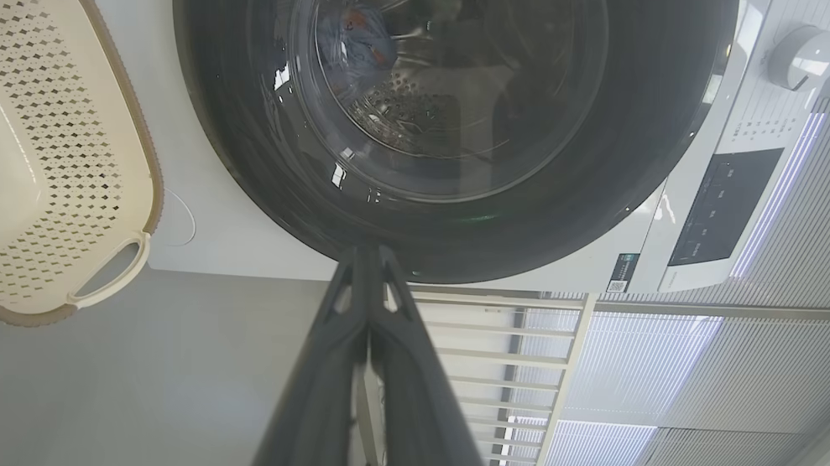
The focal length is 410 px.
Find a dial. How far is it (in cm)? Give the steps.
Pixel: (802, 54)
Endpoints: (790, 90), (819, 28)
Span in the image = sqrt((819 - 790)^2 + (90 - 28)^2) = 68 px
Actual span ≈ 5.3 cm
Depth = focal length * actual span / span in the image = 410 * 5.3 / 68 = 32.0 cm
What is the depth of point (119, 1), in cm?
39.4
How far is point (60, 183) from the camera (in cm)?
45.3
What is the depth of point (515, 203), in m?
0.420
